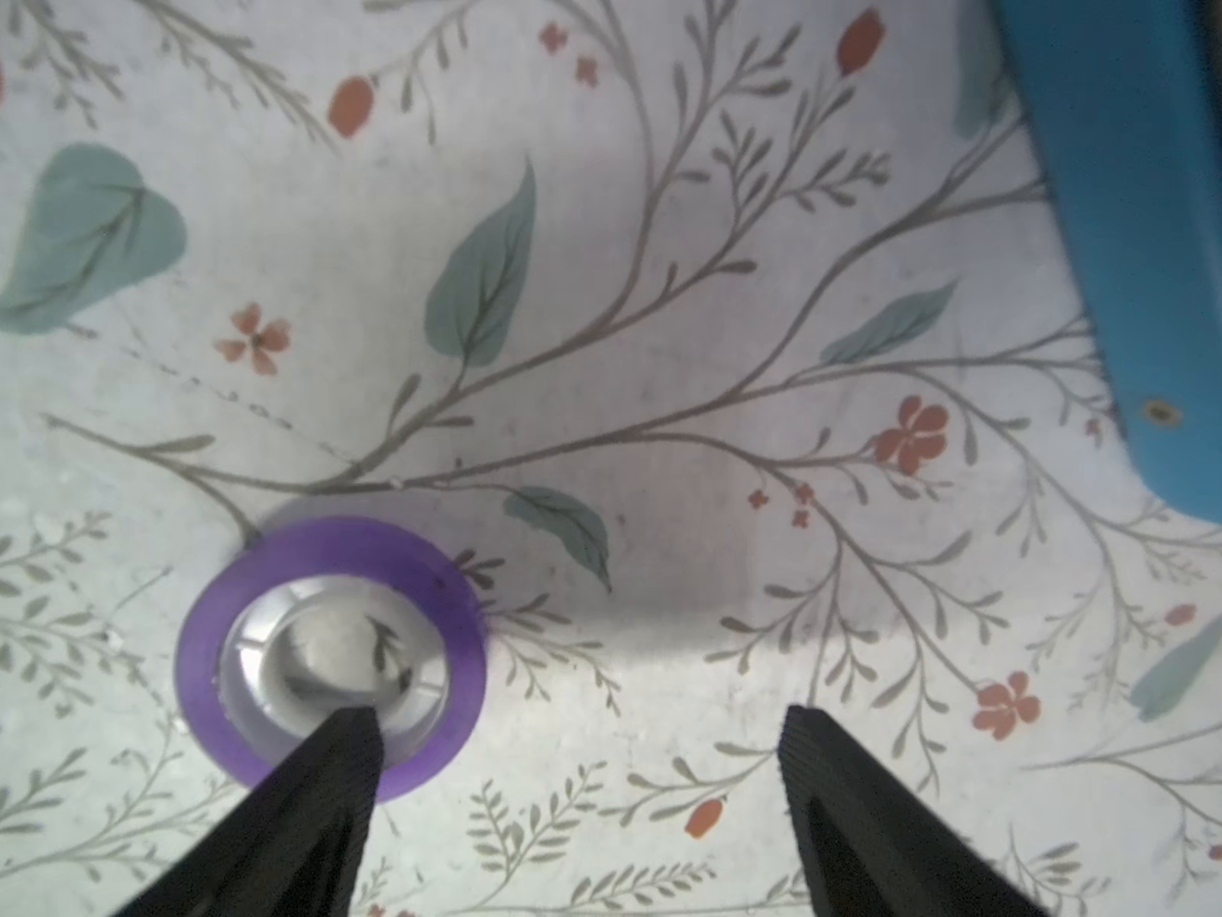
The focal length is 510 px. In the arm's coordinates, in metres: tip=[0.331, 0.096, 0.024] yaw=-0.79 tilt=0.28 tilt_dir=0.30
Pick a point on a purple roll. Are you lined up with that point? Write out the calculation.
Purple roll: at (328, 555)
Where the gripper would land: (572, 686)
Offset right in the image ≈ -0.045 m
Offset up in the image ≈ 0.031 m
Image right, in the arm's axes = (cos(yaw), sin(yaw)) = (cos(-0.79), sin(-0.79)) = (0.704, -0.710)
Image up, in the arm's axes = (-sin(yaw), cos(yaw)) = (0.710, 0.704)
Move = offset right × image right + offset up × image up = -0.045 × (0.704, -0.710) + 0.031 × (0.710, 0.704) = (-0.010, 0.054) m
Goal = tip + move = (0.331, 0.096) + (-0.010, 0.054) = (0.321, 0.150) m
Distance to move = √((-0.010)² + 0.054²) = 0.055 m
Lined up (within 0.02 m)? 0.055 ≥ 0.02, so no
